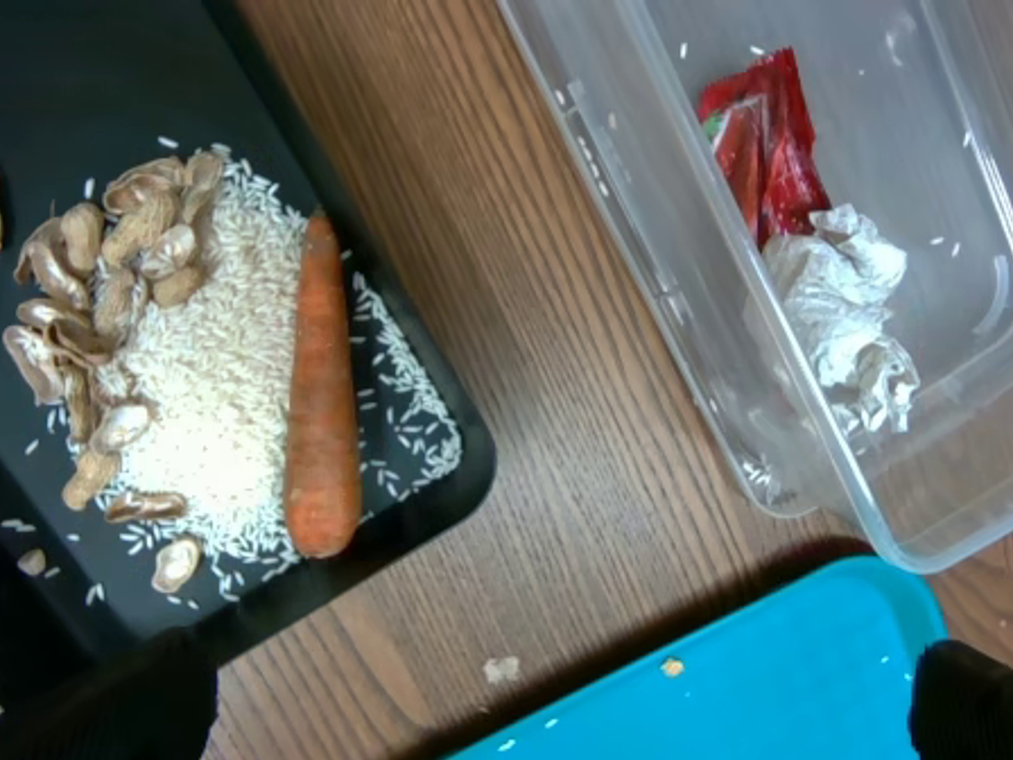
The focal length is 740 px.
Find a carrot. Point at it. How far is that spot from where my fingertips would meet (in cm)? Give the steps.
Where the fingertips would meet: at (560, 669), depth ~ 9.5 cm
Carrot: at (324, 482), depth ~ 26.3 cm
Forward = object depth - fingertip depth = 26.3 - 9.5 = 16.8 cm
Right of the fingertips ~ -8.6 cm
Down from the fingertips ~ -0.8 cm
Total distance = sqrt(forward**2 + right**2 + down**2) = sqrt(16.8**2 + (-8.6)**2 + (-0.8)**2) = 18.9 cm
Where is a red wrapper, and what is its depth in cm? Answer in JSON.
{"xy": [751, 102], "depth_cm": 29.0}
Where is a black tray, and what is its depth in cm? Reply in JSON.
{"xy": [37, 89], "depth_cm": 25.4}
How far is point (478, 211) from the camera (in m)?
0.296
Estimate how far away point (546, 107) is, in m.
0.297
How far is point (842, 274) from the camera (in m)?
0.263
